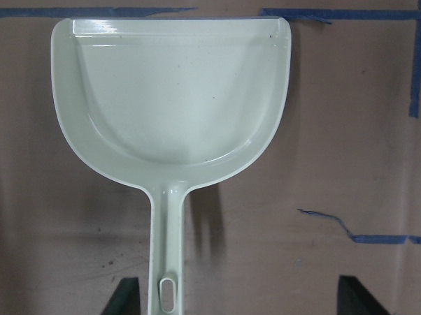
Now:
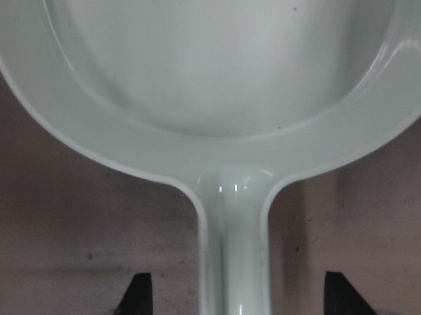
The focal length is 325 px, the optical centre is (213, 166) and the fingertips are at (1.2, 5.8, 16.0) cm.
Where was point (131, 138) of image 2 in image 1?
[124, 164]
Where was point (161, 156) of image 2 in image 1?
[138, 175]
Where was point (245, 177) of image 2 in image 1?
[176, 186]
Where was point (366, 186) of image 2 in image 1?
[257, 194]
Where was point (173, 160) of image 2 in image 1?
[144, 177]
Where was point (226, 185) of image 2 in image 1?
[168, 191]
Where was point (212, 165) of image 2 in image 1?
[162, 181]
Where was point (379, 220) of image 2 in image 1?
[265, 214]
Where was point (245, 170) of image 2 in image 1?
[177, 184]
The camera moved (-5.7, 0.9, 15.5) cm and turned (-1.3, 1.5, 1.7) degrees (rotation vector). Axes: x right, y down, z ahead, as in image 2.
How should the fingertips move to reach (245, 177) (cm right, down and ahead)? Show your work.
Same point in image 1: (176, 186)
Lens distortion: small
Without the rotation = (176, 186) rotated by (1.3, -1.5, -1.7) degrees = (168, 180)
Disparity in x = 168 − 245 = -77 px
Pixels from centre = 168 − 213 = -45 px
Depth = (focal length × move right − pixels from centre × move ahead) / disparity = (325 × (-5.7) − (-45) × 15.5) / (-77) = (-1852.5 − (-697.5)) / (-77) = -1155 / (-77) = 15.0 cm
Right of the camera = (x − centre x) × depth / focal length = (245 − 213) × 15.0 / 325 = 1.5 cm
Down from the camera = (y − centre y) × depth / focal length = (177 − 166) × 15.0 / 325 = 0.5 cm
From the fingertips = (right, down, depth) − fingertips = (1.5, 0.5, 15.0) − (1.2, 5.8, 16.0) = (0.3, -5.3, -1.0) cm
If I closed now, would that point be between the fingertips? no
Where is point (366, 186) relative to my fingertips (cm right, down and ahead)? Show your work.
Same point in image 1: (257, 194)
Lens distortion: small
Without the rotation = (257, 194) rotated by (1.3, -1.5, -1.7) degrees = (249, 185)
Disparity in x = 249 − 366 = -117 px
Pixels from centre = 249 − 213 = 36 px
Depth = (focal length × move right − pixels from centre × move ahead) / disparity = (325 × (-5.7) − 36 × 15.5) / (-117) = (-1852.5 − 558) / (-117) = -2410.5 / (-117) = 20.6 cm
Right of the camera = (x − centre x) × depth / focal length = (366 − 213) × 20.6 / 325 = 9.7 cm
Down from the camera = (y − centre y) × depth / focal length = (186 − 166) × 20.6 / 325 = 1.3 cm
From the fingertips = (right, down, depth) − fingertips = (9.7, 1.3, 20.6) − (1.2, 5.8, 16.0) = (8.5, -4.5, 4.6) cm
If I closed now, would that point be between the fingertips? no
